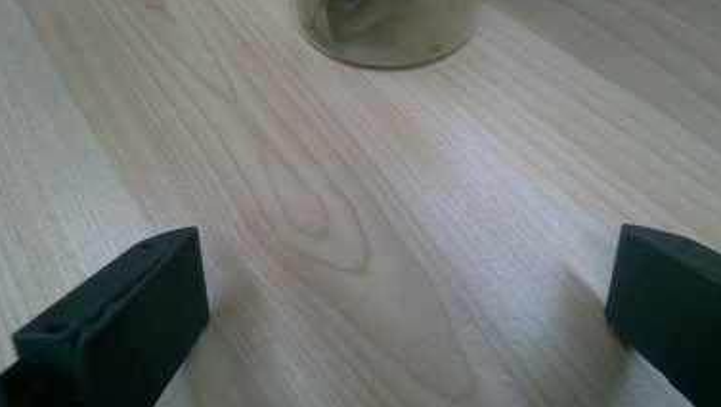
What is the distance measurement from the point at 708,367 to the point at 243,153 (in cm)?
11.0

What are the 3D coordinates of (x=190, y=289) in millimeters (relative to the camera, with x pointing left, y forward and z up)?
(31, 76, -16)

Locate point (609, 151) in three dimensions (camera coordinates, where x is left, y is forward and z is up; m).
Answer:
(-0.070, 0.116, 0.015)

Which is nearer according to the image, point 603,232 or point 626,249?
point 626,249

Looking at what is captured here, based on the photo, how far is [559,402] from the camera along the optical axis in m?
0.09

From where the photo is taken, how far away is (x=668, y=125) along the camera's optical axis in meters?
0.12

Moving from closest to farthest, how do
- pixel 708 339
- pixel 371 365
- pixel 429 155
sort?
pixel 708 339
pixel 371 365
pixel 429 155

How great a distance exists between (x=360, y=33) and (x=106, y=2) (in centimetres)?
9.6

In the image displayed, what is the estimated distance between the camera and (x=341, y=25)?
0.405 feet

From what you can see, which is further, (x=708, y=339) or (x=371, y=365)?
(x=371, y=365)

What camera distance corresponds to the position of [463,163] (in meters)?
0.12

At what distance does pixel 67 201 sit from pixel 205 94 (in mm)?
48

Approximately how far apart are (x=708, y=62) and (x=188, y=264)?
0.534 ft

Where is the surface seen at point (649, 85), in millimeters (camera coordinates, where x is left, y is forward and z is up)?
(-89, 127, 37)

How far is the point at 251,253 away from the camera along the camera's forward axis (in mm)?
104

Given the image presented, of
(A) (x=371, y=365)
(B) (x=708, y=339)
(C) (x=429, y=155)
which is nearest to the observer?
(B) (x=708, y=339)

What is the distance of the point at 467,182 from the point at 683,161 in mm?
61

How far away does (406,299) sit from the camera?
0.320 ft

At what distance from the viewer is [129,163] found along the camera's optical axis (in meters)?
0.12

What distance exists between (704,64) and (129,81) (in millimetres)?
182

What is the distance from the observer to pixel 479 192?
111 mm

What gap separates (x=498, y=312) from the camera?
9.6 centimetres

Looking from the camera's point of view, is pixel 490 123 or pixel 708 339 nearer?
pixel 708 339
